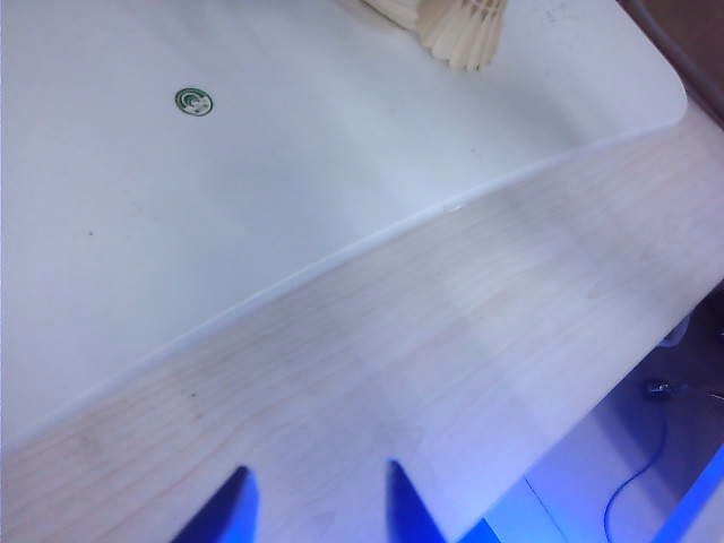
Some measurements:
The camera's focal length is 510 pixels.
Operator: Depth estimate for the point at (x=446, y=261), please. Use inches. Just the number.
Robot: 14.0
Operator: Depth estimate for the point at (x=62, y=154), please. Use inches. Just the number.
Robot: 8.8
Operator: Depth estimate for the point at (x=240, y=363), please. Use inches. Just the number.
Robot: 10.8
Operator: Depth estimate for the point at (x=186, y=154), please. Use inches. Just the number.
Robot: 9.7
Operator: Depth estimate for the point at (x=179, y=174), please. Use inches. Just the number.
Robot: 9.5
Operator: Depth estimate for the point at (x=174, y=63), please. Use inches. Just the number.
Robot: 10.5
